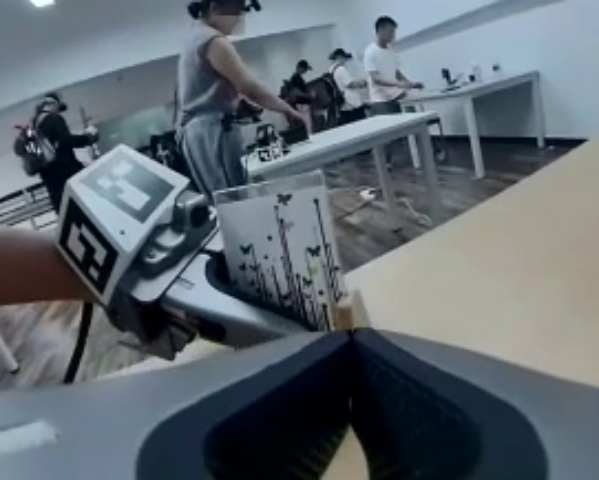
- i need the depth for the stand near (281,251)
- 0.22 metres
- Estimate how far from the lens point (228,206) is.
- 0.23 metres
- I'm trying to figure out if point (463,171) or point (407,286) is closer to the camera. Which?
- point (407,286)
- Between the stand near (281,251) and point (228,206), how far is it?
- 0.05 metres
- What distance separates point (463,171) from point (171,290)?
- 2.83 metres
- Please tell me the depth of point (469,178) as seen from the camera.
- 2.39 metres
